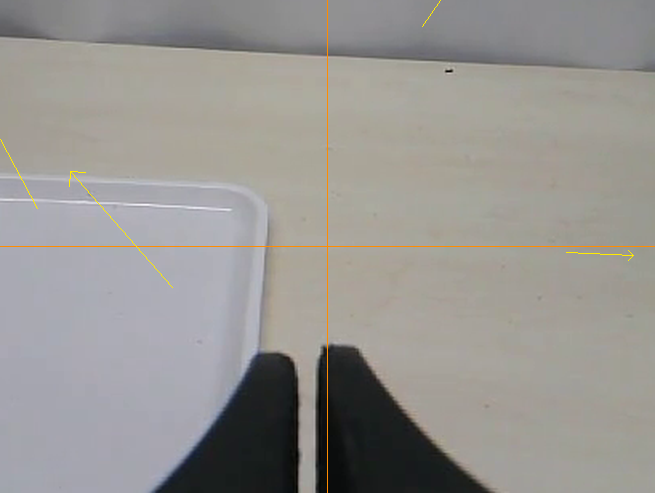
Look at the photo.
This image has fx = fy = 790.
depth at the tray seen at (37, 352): 397 mm.
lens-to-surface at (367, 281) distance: 468 mm.
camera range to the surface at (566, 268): 495 mm.
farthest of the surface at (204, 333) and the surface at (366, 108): The surface at (366, 108).
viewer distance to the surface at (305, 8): 711 mm.
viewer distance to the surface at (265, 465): 82 mm.
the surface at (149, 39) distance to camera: 733 mm.
